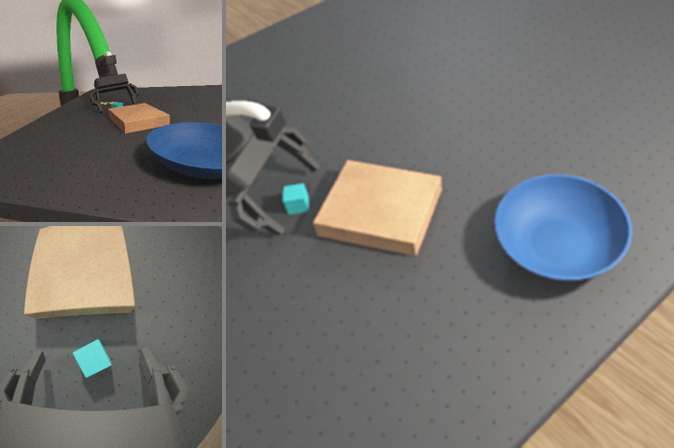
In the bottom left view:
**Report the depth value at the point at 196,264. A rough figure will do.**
Around 146 mm.

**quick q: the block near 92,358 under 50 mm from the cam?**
Nope.

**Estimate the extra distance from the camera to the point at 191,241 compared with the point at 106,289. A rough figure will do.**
Around 36 mm.

